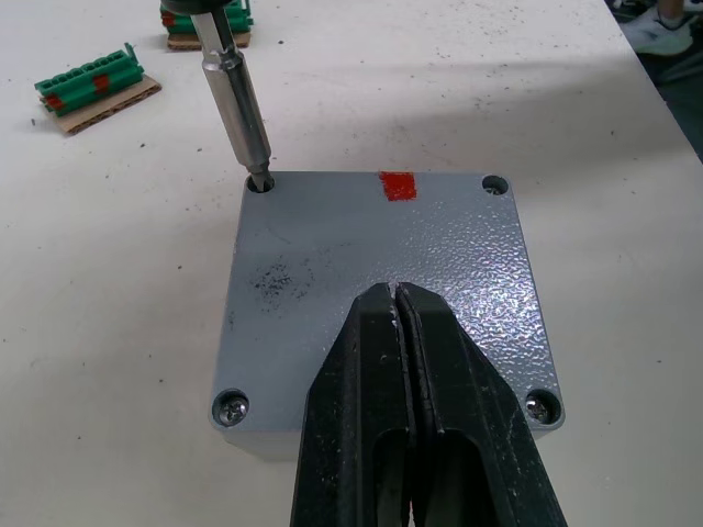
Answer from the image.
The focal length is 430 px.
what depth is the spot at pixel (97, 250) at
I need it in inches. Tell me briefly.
Estimated at 6.6 inches.

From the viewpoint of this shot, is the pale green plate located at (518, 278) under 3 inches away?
I can't spot any pale green plate.

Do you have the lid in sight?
Yes.

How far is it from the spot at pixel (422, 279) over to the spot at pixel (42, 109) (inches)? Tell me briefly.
It comes to 8.6 inches.

